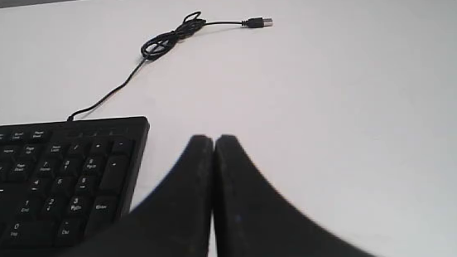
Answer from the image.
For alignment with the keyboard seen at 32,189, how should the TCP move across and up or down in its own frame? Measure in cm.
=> 13.8 cm to the left, 12.6 cm down.
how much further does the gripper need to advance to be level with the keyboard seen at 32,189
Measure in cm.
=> Around 17.2 cm.
